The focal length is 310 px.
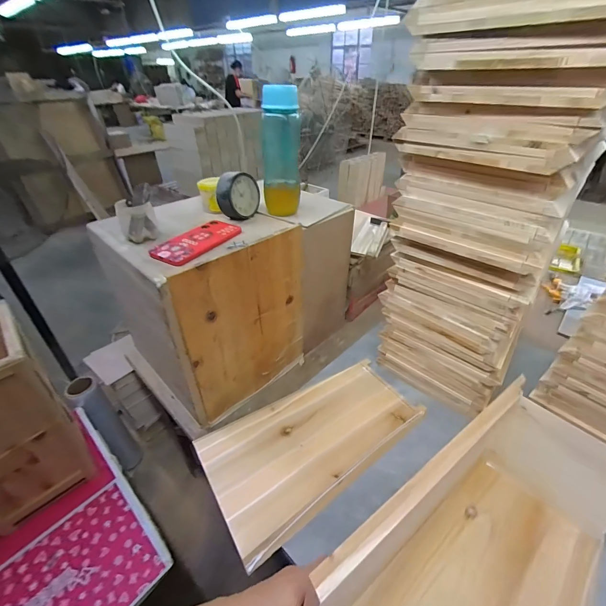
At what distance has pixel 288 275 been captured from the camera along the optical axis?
2.113ft

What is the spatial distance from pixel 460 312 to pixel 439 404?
0.814 feet

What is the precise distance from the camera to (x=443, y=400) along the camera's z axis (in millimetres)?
714

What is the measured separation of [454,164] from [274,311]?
418 millimetres

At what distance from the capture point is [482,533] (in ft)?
1.608

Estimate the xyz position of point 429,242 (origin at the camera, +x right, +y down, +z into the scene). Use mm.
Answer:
(229, -109, 563)

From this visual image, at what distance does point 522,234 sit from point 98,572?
3.406 feet

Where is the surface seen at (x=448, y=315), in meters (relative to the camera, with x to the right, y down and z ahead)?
(0.284, 0.024, 0.607)

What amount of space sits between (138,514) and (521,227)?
0.991 metres

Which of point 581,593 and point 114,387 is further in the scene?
point 114,387

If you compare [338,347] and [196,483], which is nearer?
[338,347]

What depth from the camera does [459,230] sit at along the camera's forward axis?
20.53 inches

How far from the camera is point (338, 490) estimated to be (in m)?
0.551

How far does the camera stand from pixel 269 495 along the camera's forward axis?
536mm

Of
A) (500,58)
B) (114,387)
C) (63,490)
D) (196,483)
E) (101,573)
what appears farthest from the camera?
(196,483)

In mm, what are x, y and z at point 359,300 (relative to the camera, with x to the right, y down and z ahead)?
(171, -6, 938)

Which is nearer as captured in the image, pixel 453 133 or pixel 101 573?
pixel 453 133

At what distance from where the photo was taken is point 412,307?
664mm

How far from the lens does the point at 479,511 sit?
51.5 cm

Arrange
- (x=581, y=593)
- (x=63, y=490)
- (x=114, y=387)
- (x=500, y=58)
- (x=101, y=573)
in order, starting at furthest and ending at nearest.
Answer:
1. (x=114, y=387)
2. (x=63, y=490)
3. (x=101, y=573)
4. (x=581, y=593)
5. (x=500, y=58)

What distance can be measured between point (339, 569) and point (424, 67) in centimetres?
60.1

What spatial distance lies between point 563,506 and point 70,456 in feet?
3.336

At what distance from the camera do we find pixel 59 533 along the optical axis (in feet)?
2.339
